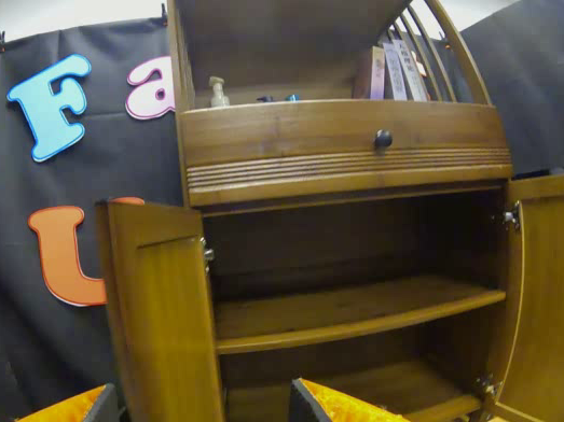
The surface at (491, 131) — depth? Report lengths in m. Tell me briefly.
About 0.505 m from the camera.

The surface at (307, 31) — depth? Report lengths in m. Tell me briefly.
About 0.769 m from the camera.

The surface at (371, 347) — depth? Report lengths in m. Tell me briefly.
About 0.831 m from the camera.

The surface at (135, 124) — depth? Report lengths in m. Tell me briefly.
About 0.809 m from the camera.

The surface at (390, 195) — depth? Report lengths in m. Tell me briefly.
About 0.471 m from the camera.

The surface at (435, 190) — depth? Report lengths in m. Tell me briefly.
About 0.484 m from the camera.

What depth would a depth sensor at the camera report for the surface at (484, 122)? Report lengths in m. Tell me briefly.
The camera is 0.505 m from the surface at (484, 122).

